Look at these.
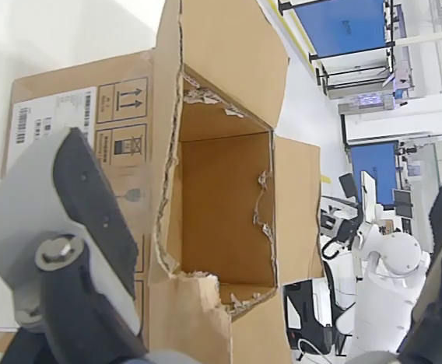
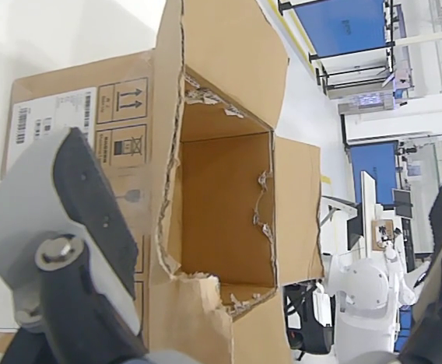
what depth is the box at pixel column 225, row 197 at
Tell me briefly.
About 0.6 meters.
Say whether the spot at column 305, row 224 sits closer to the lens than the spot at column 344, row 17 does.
yes
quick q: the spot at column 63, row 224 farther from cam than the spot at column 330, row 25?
no
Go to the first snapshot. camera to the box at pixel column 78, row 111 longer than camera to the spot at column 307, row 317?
no
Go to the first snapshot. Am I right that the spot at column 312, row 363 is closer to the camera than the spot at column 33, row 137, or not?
no
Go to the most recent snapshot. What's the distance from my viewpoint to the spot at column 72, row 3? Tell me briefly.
Roughly 0.4 meters.
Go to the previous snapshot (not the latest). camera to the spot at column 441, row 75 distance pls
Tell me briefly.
I'd say 5.6 meters.
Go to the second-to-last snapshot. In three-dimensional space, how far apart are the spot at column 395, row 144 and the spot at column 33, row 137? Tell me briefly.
They're about 6.7 meters apart.
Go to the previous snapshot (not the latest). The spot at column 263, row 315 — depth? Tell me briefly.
0.5 meters or so.
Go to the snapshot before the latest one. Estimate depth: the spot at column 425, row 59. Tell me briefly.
About 5.7 meters.
